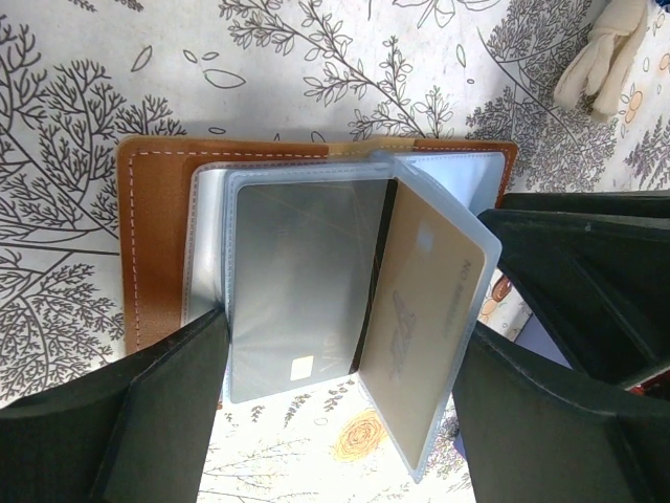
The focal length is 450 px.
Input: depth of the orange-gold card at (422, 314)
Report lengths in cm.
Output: 14.3 cm.
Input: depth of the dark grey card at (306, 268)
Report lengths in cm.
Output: 15.4 cm.
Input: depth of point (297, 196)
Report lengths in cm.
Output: 14.0 cm.
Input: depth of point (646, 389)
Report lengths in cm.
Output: 14.9 cm.
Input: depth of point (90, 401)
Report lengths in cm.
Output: 7.1 cm.
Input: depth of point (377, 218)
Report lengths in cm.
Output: 15.8 cm.
